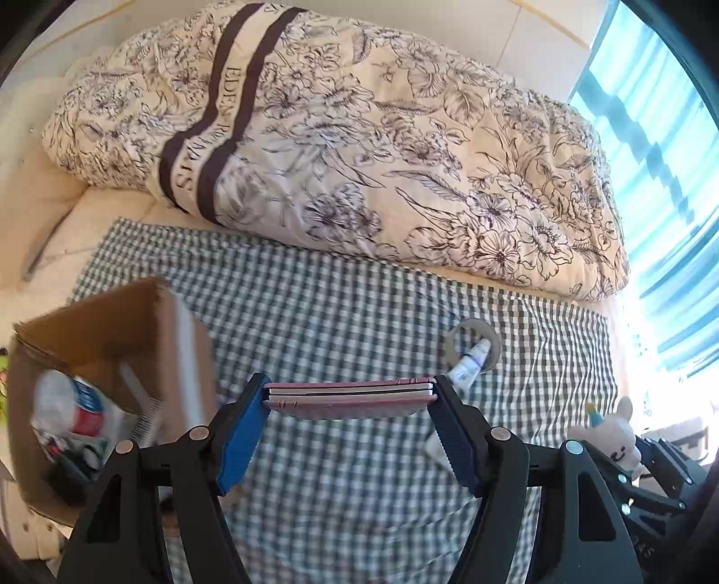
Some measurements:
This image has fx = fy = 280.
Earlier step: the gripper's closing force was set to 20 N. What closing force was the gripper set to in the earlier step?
20 N
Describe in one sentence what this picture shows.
A two-fingered gripper holds a thin, flat pink item above a checked cloth, with an open box of assorted items to the left and a floral bundle of bedding behind.
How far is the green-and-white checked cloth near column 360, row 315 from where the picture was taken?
About 0.37 m.
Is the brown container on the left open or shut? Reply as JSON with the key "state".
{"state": "open"}
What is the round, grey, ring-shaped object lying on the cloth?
It looks like a roll of tape.
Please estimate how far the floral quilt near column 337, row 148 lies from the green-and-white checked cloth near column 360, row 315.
About 0.27 m.
